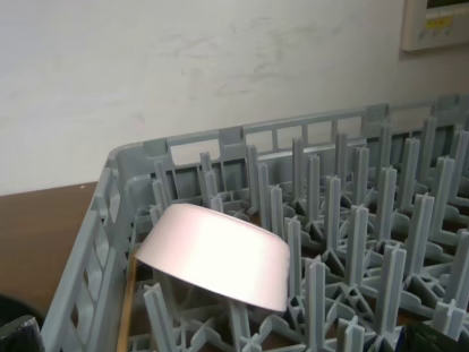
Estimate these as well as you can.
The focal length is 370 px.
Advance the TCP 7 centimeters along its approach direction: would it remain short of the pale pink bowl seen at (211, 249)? yes
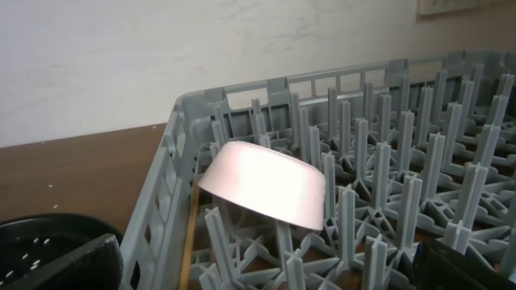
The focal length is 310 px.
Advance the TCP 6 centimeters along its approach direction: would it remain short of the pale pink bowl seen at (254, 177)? yes
